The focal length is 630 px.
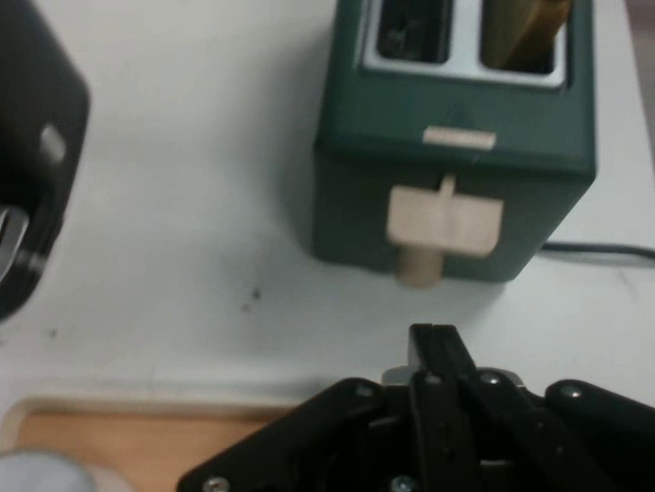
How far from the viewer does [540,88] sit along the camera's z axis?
296 millimetres

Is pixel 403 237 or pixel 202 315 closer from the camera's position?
pixel 403 237

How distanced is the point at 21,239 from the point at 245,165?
6.17 inches

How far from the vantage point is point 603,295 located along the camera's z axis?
43.0 centimetres

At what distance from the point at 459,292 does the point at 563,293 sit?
70 mm

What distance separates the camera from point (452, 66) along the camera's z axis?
30.0cm

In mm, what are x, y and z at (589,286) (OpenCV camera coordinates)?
(177, 27, 432)

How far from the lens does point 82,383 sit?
40.8 cm

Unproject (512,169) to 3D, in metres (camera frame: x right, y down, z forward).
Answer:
(0.083, -0.034, 0.286)

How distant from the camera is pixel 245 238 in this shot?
444 mm

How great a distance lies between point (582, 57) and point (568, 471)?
25.3cm

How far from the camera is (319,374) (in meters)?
0.409

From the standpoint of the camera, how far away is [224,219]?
0.449m

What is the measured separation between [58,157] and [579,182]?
330mm

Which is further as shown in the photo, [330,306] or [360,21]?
[330,306]

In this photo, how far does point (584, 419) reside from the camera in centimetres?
13.1

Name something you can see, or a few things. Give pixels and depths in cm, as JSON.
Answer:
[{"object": "bread", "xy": [523, 31], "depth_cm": 30.3}, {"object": "mug", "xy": [40, 475], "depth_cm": 30.9}]

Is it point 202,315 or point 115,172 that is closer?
point 202,315
